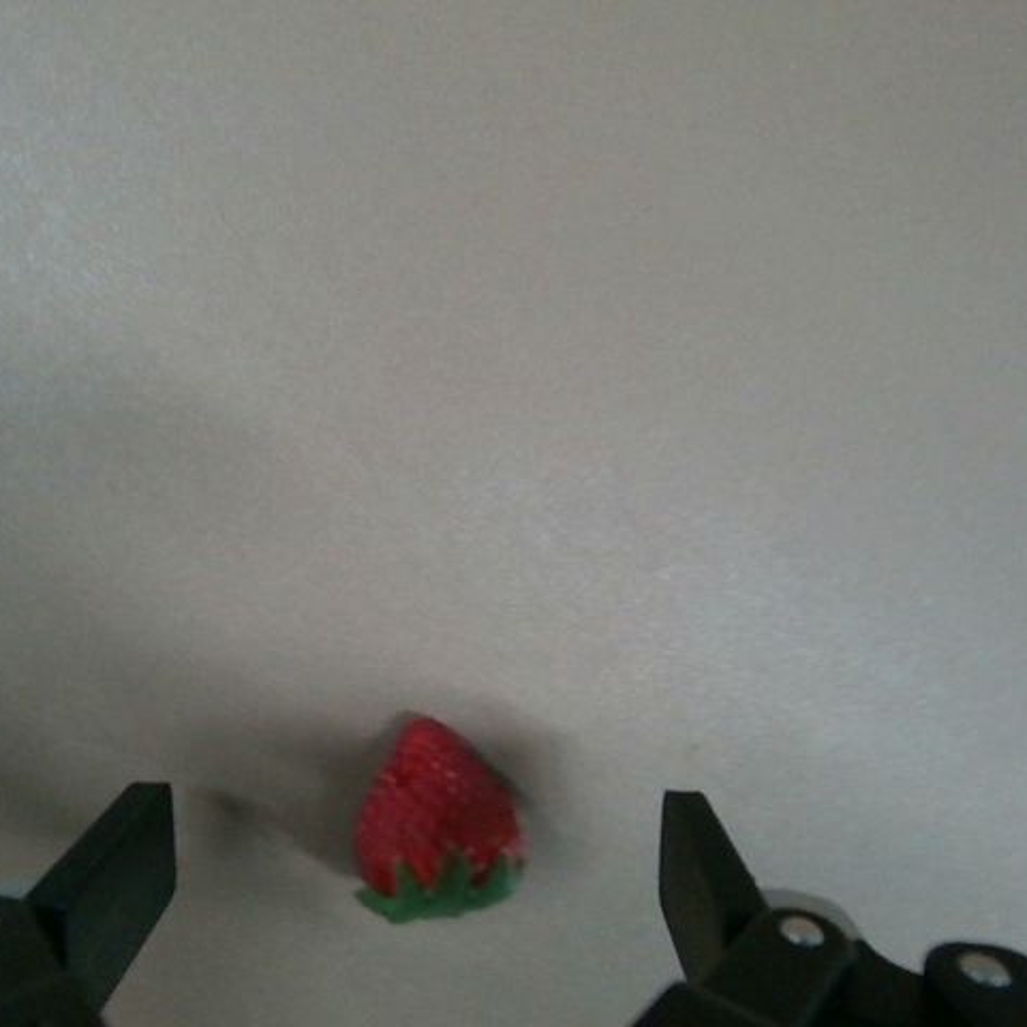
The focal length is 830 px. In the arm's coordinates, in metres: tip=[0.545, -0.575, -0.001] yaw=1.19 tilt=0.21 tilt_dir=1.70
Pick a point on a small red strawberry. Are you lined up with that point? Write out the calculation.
Small red strawberry: pixel (437, 835)
Where the gripper would land: (419, 836)
Offset right in the image ≈ 0.001 m
Offset up in the image ≈ 0.006 m
Image right, in the arm's axes = (cos(yaw), sin(yaw)) = (cos(1.19), sin(1.19)) = (0.372, 0.928)
Image up, in the arm's axes = (-sin(yaw), cos(yaw)) = (-0.928, 0.372)
Move = offset right × image right + offset up × image up = 0.001 × (0.372, 0.928) + 0.006 × (-0.928, 0.372) = (-0.005, 0.003) m
Goal = tip + move = (0.545, -0.575) + (-0.005, 0.003) = (0.540, -0.572) m
Length of the move = √((-0.005)² + 0.003²) = 0.006 m
Lined up (within 0.02 m)? 0.006 < 0.02, so yes
